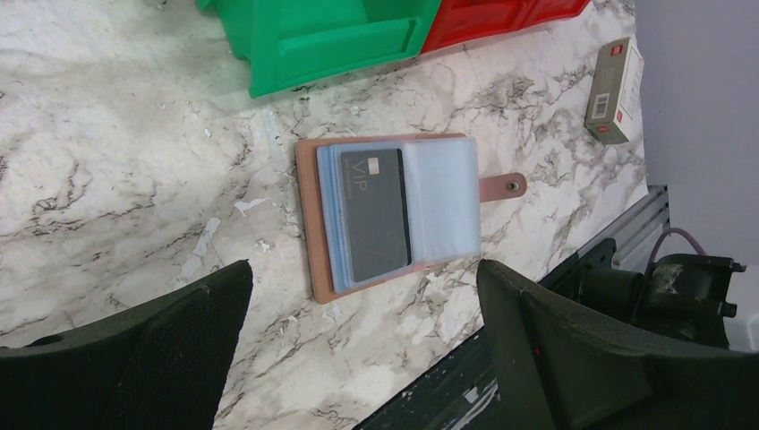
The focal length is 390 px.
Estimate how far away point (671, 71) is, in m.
0.57
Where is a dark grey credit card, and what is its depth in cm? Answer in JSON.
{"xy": [376, 216], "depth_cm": 26.7}
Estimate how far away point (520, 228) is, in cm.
39.7
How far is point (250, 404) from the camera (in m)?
0.23
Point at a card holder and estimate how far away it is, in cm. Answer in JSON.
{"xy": [308, 216], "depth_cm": 23.8}
